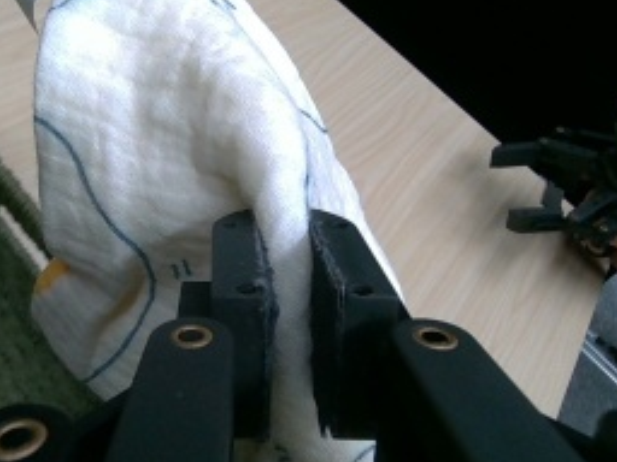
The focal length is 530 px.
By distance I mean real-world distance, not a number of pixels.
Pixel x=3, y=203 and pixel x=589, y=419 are 1509 mm apart.
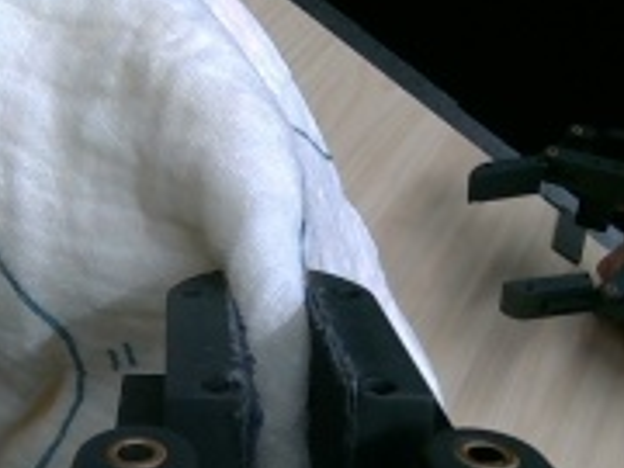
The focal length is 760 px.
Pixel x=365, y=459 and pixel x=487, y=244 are 419 mm apart.
